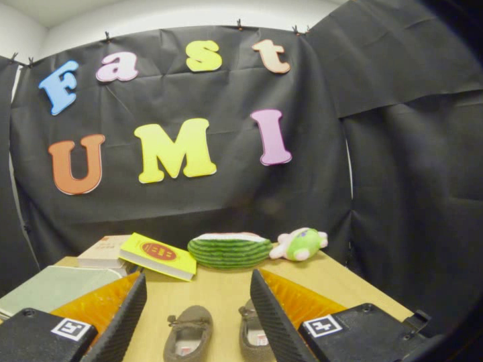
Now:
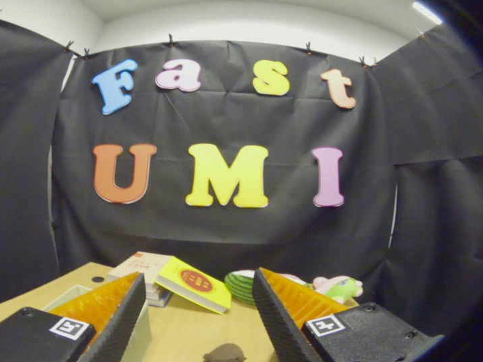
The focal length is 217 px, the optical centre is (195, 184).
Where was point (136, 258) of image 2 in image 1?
[103, 241]
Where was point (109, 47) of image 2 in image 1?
[51, 52]
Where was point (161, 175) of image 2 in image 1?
[112, 160]
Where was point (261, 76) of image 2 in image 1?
[193, 55]
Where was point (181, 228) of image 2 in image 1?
[139, 206]
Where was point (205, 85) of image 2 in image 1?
[142, 72]
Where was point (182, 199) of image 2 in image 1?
[136, 179]
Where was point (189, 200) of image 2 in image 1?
[142, 178]
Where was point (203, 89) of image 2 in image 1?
[141, 76]
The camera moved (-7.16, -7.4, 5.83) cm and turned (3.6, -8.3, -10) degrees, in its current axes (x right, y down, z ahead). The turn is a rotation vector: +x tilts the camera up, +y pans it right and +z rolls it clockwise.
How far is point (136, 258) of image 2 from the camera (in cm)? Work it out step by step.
Match in image 1: (103, 241)
Lens distortion: too large to triangulate
Depth ≈ 79.9 cm
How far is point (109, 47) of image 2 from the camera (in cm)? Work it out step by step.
Match in image 1: (51, 52)
Lens distortion: too large to triangulate
Depth ≈ 102.6 cm
